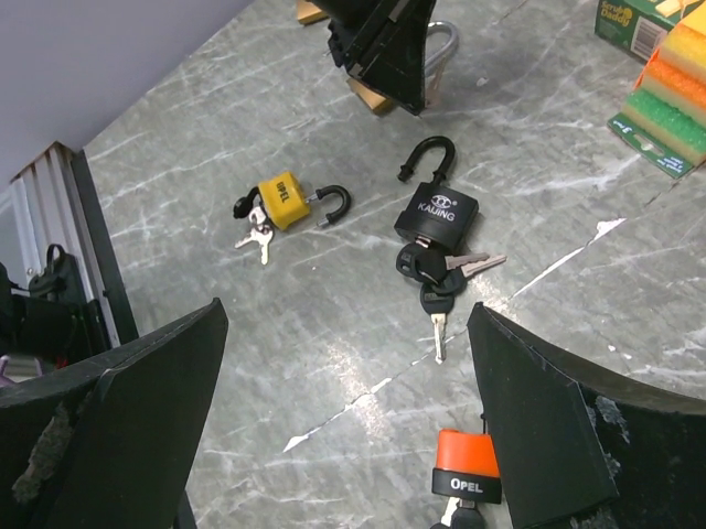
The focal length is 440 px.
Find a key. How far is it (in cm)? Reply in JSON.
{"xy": [437, 305], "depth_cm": 34.7}
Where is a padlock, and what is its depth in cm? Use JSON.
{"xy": [439, 214], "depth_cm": 34.8}
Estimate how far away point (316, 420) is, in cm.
36.0
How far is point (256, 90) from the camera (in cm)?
50.8
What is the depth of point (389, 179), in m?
0.405
